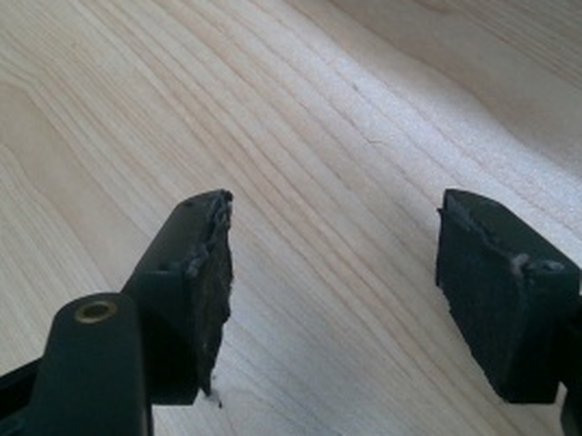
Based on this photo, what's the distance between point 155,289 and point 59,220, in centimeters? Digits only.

12.9

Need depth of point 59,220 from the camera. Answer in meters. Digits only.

0.181

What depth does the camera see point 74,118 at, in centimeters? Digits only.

18.7

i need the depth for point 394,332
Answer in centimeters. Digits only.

12.9

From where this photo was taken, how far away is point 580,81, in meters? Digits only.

0.121

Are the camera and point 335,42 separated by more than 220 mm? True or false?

False

